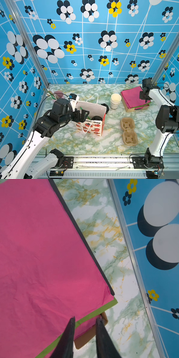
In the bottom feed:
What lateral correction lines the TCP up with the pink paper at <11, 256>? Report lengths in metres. Left by 0.10 metres
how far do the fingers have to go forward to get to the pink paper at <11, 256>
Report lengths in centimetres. 7 centimetres
